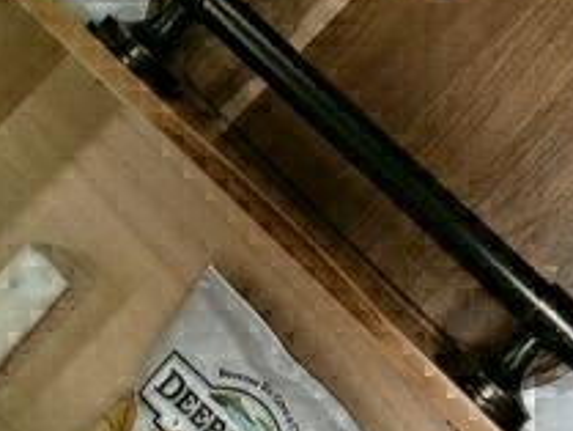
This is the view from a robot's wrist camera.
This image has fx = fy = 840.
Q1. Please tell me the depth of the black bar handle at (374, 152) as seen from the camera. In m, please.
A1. It's about 0.378 metres away.

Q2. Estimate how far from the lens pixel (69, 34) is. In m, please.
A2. The camera is 0.385 metres from pixel (69, 34).

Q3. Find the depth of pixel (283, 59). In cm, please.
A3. It's 39.0 centimetres away.

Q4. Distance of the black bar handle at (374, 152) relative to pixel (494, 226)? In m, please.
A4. About 0.093 metres.

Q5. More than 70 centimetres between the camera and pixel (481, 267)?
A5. no

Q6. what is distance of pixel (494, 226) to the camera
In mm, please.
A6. It's roughly 431 millimetres from the lens.

